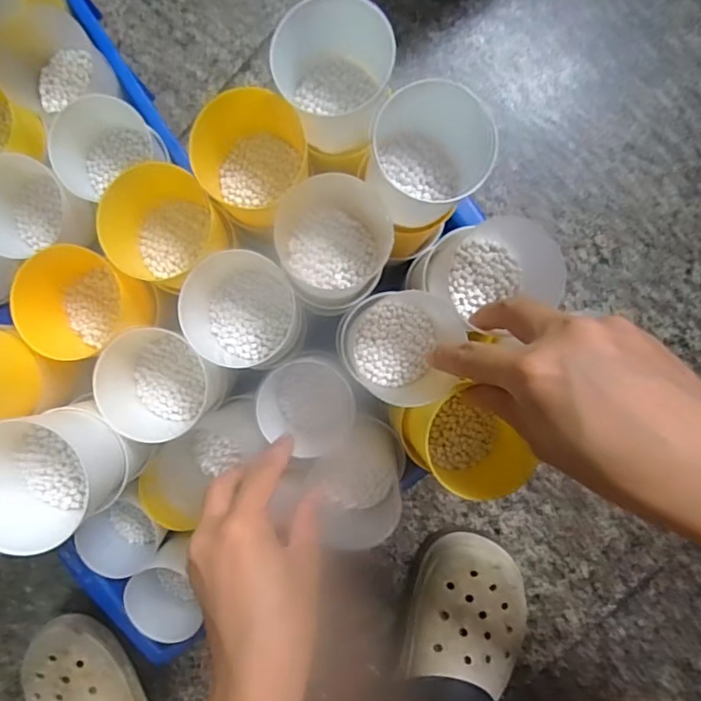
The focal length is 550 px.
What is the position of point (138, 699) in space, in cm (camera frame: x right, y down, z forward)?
(-20.2, 33.2, 49.3)

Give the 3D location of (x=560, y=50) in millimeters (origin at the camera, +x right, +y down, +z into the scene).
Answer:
(183, -265, 512)

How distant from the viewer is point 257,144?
1.137 ft

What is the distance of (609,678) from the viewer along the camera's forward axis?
0.545 metres

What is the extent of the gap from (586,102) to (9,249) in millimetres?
493

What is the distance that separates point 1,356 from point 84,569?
8.35 inches

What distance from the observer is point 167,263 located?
1.125 ft

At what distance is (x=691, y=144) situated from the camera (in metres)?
0.519

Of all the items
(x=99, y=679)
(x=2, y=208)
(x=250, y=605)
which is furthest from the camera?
(x=99, y=679)

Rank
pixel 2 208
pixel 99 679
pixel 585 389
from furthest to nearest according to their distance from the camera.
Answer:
pixel 99 679 → pixel 2 208 → pixel 585 389

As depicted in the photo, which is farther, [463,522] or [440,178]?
[463,522]

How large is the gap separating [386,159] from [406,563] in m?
0.359

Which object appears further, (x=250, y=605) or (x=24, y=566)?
(x=24, y=566)

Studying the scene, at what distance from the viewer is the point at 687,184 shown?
0.519 meters

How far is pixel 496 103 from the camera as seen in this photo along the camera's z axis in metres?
0.509

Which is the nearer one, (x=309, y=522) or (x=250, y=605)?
(x=250, y=605)

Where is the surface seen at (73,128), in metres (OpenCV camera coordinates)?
(-0.189, -0.151, 0.364)

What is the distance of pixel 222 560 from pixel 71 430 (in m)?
0.101

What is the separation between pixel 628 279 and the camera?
51.8cm

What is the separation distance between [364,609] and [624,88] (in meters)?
0.526

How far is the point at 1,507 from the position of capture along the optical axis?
26.4cm

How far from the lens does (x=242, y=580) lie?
27.0 centimetres

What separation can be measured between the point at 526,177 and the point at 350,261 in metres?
0.253
